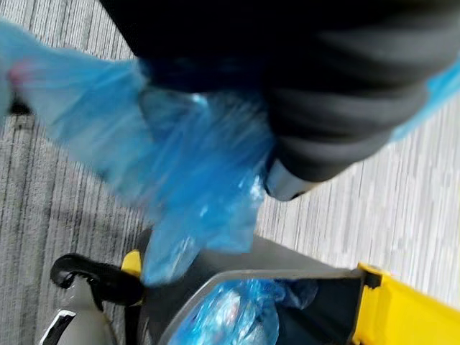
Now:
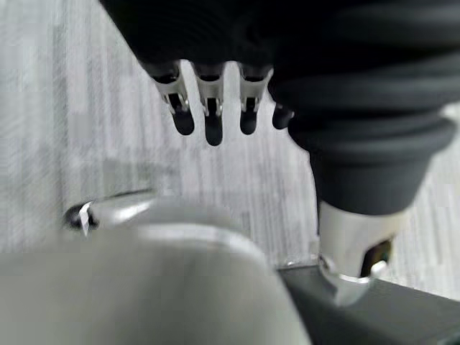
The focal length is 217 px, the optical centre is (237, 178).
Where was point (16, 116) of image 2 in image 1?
out of view
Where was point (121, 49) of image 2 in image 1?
out of view
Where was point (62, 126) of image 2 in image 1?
out of view
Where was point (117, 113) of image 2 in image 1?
out of view
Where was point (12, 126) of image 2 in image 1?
out of view
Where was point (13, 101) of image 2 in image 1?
out of view
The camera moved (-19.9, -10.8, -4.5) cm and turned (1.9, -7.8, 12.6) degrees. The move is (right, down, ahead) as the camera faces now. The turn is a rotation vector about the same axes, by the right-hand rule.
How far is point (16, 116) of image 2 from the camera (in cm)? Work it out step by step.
Same point in image 1: out of view, so can't triangulate
Depth by eye ≈ 43.1 cm
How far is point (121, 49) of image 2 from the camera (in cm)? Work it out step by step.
Same point in image 1: out of view, so can't triangulate
Depth by eye ≈ 50.5 cm
